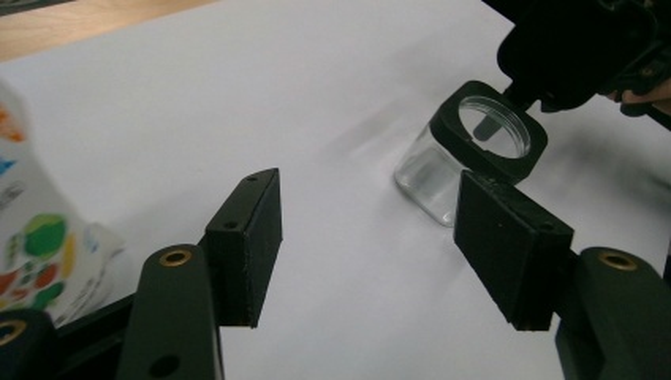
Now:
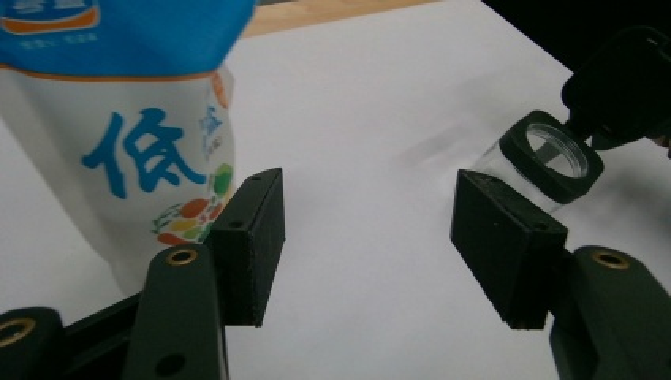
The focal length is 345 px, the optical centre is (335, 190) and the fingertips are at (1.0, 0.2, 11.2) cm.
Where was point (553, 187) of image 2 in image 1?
[492, 173]
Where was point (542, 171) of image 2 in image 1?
[478, 156]
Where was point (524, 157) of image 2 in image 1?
[458, 141]
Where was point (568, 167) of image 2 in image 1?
[511, 142]
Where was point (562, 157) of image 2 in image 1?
[504, 132]
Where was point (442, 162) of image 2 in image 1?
[378, 147]
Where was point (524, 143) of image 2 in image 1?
[457, 124]
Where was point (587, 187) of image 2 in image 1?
[530, 168]
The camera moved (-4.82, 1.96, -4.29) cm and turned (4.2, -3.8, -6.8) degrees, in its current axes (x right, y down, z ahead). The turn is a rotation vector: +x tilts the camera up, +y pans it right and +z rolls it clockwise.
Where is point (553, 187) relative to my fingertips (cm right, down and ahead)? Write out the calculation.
Same point in image 1: (492, 173)
Lens distortion: small
With the camera's turn undone = (492, 173) rotated by (-4.2, 3.8, 6.8) degrees = (520, 219)
Parallax in x = 520 - 553 = -33 px
Pixels from centre = 520 - 335 = 185 px
Depth = (focal length * move right - pixels from centre * move ahead) / parallax = (345 * (-4.82) - 185 * (-4.29)) / (-33) = (-1662.9 - (-793.65)) / (-33) = -869.25 / (-33) = 26.3 cm
Right of the camera = (x - centre x) * depth / focal length = (553 - 335) * 26.3 / 345 = 16.6 cm
Down from the camera = (y - centre y) * depth / focal length = (187 - 190) * 26.3 / 345 = -0.2 cm
From the fingertips = (right, down, depth) - fingertips = (16.6, -0.2, 26.3) - (1.0, 0.2, 11.2) = (15.6, -0.4, 15.1) cm
Between the fingers? no
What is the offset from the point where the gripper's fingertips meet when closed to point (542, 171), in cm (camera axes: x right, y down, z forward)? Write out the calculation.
Same point in image 1: (478, 156)
Lens distortion: small
With the camera's turn undone = (478, 156) rotated by (-4.2, 3.8, 6.8) degrees = (507, 200)
Parallax in x = 507 - 542 = -35 px
Pixels from centre = 507 - 335 = 172 px
Depth = (focal length * move right - pixels from centre * move ahead) / parallax = (345 * (-4.82) - 172 * (-4.29)) / (-35) = (-1662.9 - (-737.88)) / (-35) = -925.02 / (-35) = 26.4 cm
Right of the camera = (x - centre x) * depth / focal length = (542 - 335) * 26.4 / 345 = 15.8 cm
Down from the camera = (y - centre y) * depth / focal length = (171 - 190) * 26.4 / 345 = -1.5 cm
From the fingertips = (right, down, depth) - fingertips = (15.8, -1.5, 26.4) - (1.0, 0.2, 11.2) = (14.8, -1.7, 15.2) cm
Between the fingers? no
